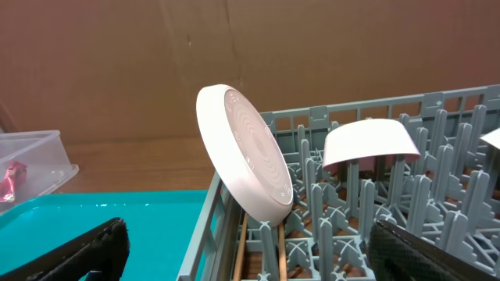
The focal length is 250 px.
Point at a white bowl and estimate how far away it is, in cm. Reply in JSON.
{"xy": [245, 155], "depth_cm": 24.3}
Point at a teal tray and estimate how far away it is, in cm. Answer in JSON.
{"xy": [51, 218], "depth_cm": 44.4}
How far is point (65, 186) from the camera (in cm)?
55.2
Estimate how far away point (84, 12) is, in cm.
59.9
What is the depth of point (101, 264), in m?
0.08
